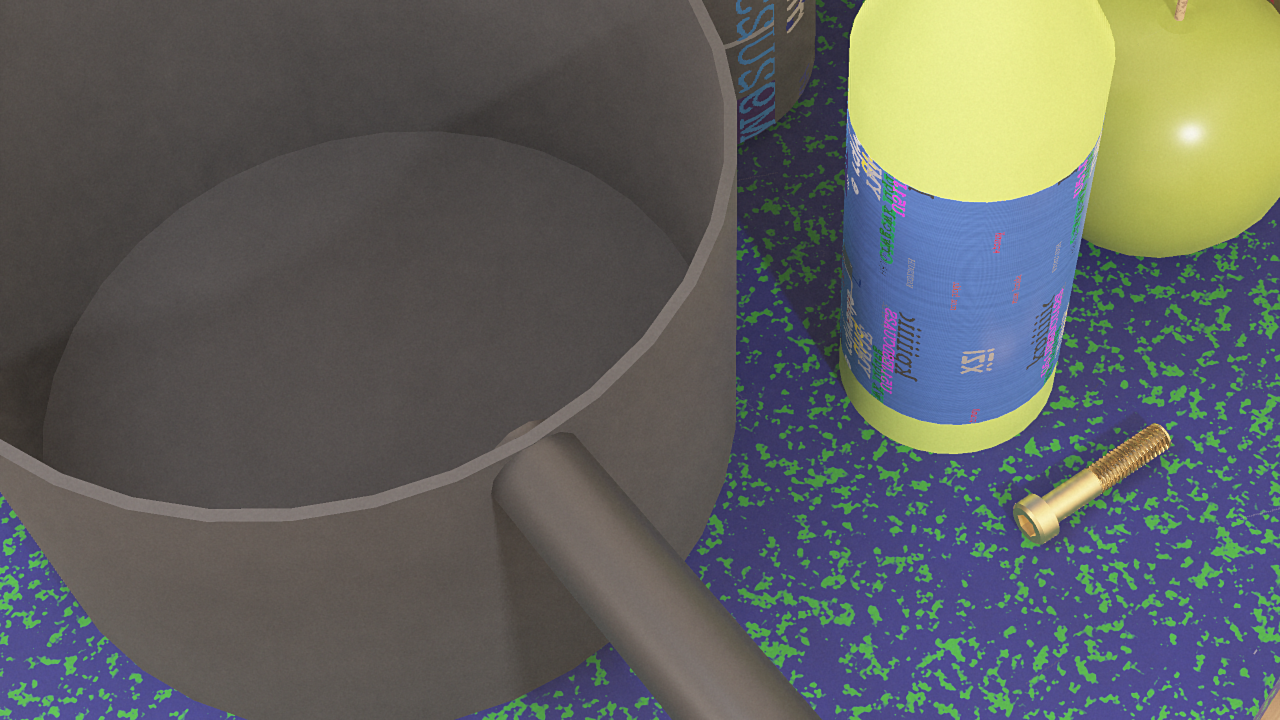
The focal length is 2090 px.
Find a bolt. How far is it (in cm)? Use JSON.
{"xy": [1087, 484], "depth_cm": 53.9}
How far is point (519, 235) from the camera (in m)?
0.60
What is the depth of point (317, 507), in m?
0.43
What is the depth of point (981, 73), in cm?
44.1
